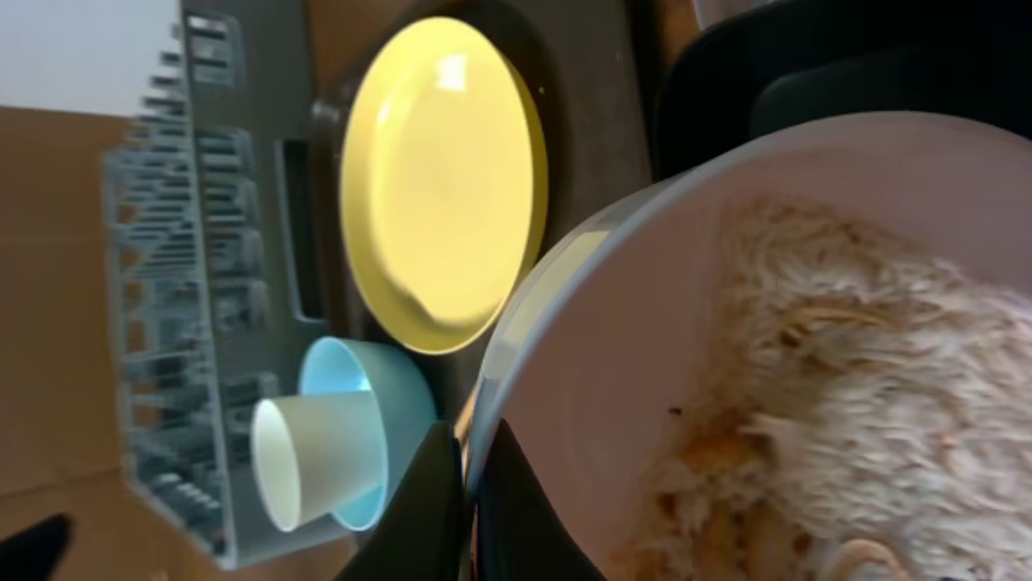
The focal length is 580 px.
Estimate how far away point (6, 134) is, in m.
0.894
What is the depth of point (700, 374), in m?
0.137
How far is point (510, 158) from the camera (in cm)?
28.6
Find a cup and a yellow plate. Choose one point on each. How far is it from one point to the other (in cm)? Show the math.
Cup: at (317, 431), depth ~ 32.9 cm
Yellow plate: at (446, 158), depth ~ 33.0 cm
Difference in the image plane ~ 17.2 cm
Depth difference = 33.0 - 32.9 = 0.1 cm
Straight-line distance = sqrt(difference in the image plane**2 + depth difference**2) = sqrt(17.2**2 + 0.1**2) = 17.2 cm
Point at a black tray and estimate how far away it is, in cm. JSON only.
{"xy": [911, 38], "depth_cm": 15.9}
